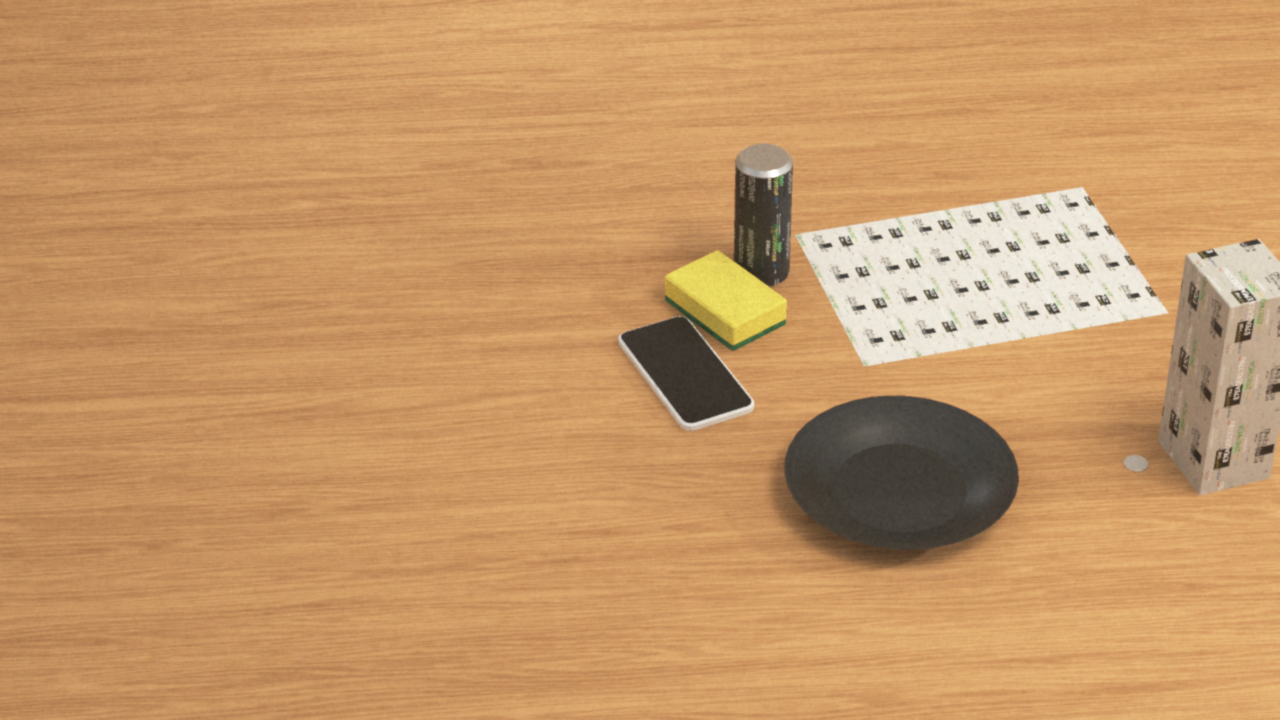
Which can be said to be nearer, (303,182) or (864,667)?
(864,667)

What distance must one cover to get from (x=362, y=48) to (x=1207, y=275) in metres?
1.04

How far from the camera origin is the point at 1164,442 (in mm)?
2312

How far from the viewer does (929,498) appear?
7.426 ft

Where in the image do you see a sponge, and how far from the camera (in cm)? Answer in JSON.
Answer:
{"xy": [725, 300], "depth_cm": 243.9}

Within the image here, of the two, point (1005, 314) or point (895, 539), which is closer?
point (895, 539)

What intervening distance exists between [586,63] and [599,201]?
0.25m

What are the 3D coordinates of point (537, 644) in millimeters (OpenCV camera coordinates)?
(-82, 229, 2137)

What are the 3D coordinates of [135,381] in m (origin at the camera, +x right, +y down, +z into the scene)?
(-0.456, 0.019, 2.403)

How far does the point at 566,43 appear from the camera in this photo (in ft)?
9.33

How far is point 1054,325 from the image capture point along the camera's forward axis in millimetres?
2454

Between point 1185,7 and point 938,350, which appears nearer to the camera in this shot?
point 938,350

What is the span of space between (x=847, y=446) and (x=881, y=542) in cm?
13.9

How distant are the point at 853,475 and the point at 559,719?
0.37 meters

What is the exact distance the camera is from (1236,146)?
2.68 meters

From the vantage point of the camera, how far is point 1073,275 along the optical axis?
2.51 metres

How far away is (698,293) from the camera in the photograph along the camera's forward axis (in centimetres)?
244.8

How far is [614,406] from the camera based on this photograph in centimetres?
236.9
